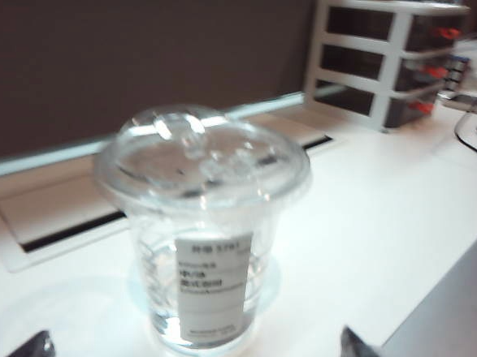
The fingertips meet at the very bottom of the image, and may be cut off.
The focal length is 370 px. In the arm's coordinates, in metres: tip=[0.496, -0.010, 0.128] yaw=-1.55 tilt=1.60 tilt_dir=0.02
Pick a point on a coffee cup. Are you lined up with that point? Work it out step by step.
Coffee cup: pixel (202, 227)
Spot straight below the gripper: below the picture
Offset right in the picture ≈ -0.002 m
Offset up in the picture ≈ 0.051 m
Picture right, in the arm's axes = (cos(yaw), sin(yaw)) = (cos(-1.55), sin(-1.55)) = (0.021, -1.000)
Picture up, in the arm's axes = (-sin(yaw), cos(yaw)) = (1.000, 0.021)
Move = offset right × picture right + offset up × picture up = -0.002 × (0.021, -1.000) + 0.051 × (1.000, 0.021) = (0.051, 0.003) m
Target = tip + move = (0.496, -0.010) + (0.051, 0.003) = (0.547, -0.007) m
Length of the move = √(0.051² + 0.003²) = 0.051 m
Lined up (within 0.02 m)? 0.051 ≥ 0.02, so no
